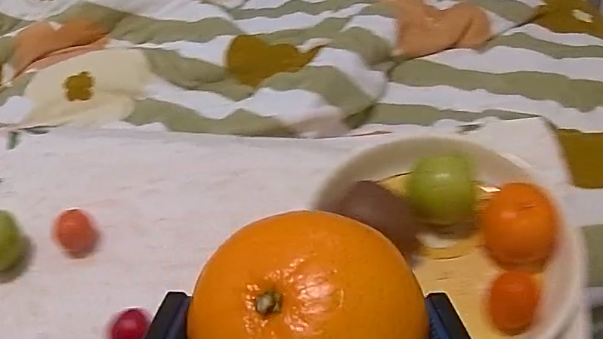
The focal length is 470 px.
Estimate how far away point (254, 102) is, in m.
0.683
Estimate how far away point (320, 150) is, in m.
0.418
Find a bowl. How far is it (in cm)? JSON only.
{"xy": [464, 272], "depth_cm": 31.0}
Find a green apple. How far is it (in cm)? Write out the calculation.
Position in the image: (439, 186)
Edge pixels: (438, 155), (444, 226)
Size in pixels = sqrt((444 - 438)^2 + (226 - 155)^2) = 71 px
Actual size ≈ 5.0 cm
Depth = focal length * actual size / size in pixels = 470 * 5.0 / 71 = 33.1 cm
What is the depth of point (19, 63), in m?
0.915
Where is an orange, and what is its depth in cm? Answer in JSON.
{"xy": [309, 319], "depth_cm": 8.9}
